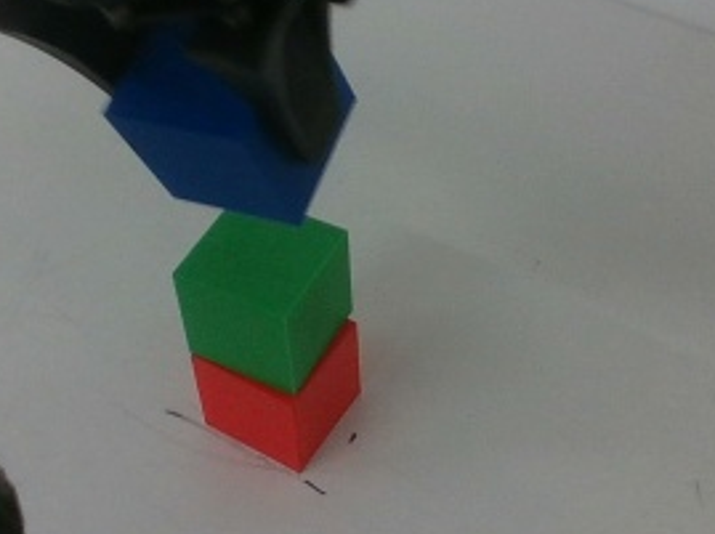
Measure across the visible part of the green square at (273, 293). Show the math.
Actual size ≈ 6.7 cm
Opposite edges: (187, 257), (341, 322)
Size in the image = √((341 − 187)² + (322 − 257)²) = 167 px
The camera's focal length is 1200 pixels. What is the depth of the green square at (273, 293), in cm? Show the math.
Distance from the camera = focal length × actual size ÷ size in the image = 1200 × 6.7 ÷ 167 = 48.1 cm
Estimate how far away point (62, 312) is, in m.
0.573
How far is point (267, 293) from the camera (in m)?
0.448
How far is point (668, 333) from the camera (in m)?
0.554
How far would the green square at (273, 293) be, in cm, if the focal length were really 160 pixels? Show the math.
Distance from the camera = focal length × actual size ÷ size in the image = 160 × 6.7 ÷ 167 = 6.4 cm
